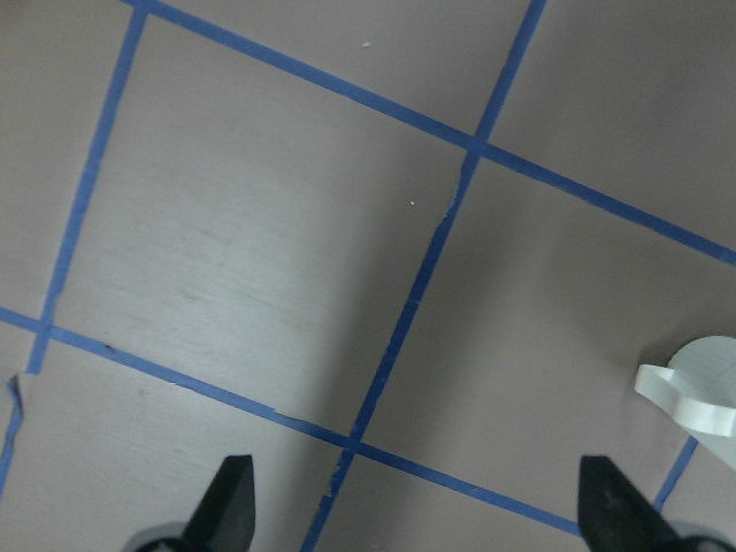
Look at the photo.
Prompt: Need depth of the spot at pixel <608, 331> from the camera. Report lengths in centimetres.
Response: 41.5

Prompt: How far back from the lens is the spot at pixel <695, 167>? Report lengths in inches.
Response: 15.4

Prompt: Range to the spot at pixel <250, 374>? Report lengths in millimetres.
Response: 423

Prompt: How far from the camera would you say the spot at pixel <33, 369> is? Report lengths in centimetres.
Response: 42.4

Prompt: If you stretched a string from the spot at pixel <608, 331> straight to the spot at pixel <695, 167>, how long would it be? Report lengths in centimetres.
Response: 13.7

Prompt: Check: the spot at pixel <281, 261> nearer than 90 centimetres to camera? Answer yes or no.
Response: Yes

